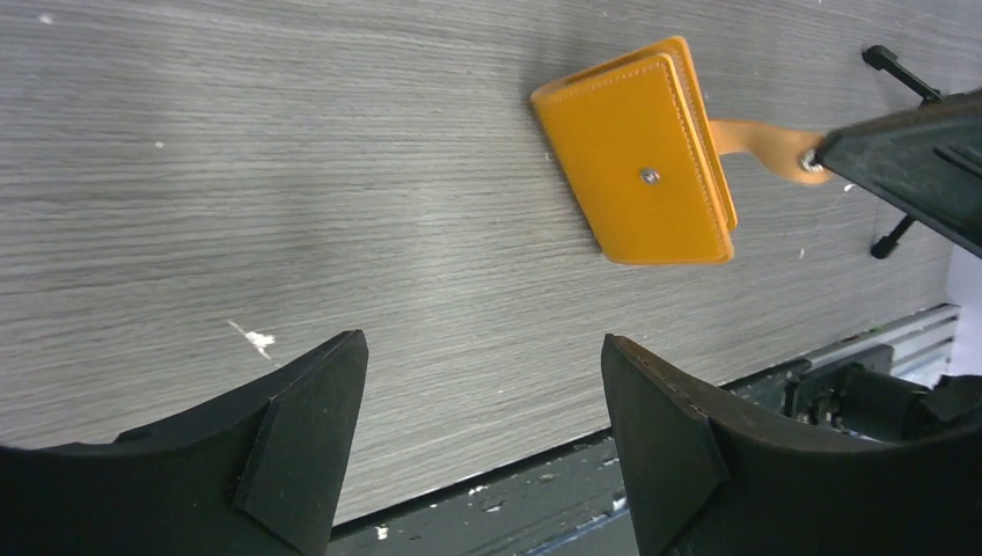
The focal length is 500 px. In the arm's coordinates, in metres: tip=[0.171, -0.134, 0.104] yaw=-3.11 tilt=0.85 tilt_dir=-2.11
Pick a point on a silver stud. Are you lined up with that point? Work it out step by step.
Silver stud: pixel (649, 176)
Spot straight below the gripper: (372, 285)
Offset right in the image ≈ 0.119 m
Offset up in the image ≈ 0.049 m
Image right, in the arm's axes = (cos(yaw), sin(yaw)) = (cos(-3.11), sin(-3.11)) = (-1.000, -0.032)
Image up, in the arm's axes = (-sin(yaw), cos(yaw)) = (0.032, -1.000)
Move = offset right × image right + offset up × image up = 0.119 × (-1.000, -0.032) + 0.049 × (0.032, -1.000) = (-0.117, -0.053) m
Target = tip + move = (0.171, -0.134) + (-0.117, -0.053) = (0.054, -0.187) m
Length of the move = √((-0.117)² + (-0.053)²) = 0.128 m
Lined up (within 0.02 m)? 0.128 ≥ 0.02, so no
